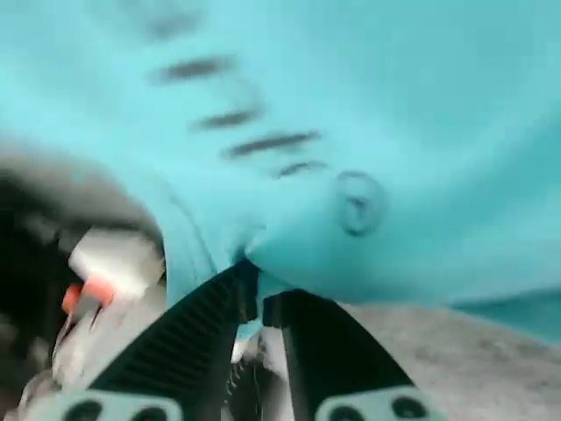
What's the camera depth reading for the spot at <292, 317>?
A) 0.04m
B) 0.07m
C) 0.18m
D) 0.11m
D
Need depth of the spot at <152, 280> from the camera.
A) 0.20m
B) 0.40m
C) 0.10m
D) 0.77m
A
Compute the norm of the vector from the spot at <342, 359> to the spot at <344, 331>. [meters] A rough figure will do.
0.01m
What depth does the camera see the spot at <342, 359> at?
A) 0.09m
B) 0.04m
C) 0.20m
A
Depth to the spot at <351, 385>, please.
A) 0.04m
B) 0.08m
B
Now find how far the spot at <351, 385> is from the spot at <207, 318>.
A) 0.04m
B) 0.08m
A
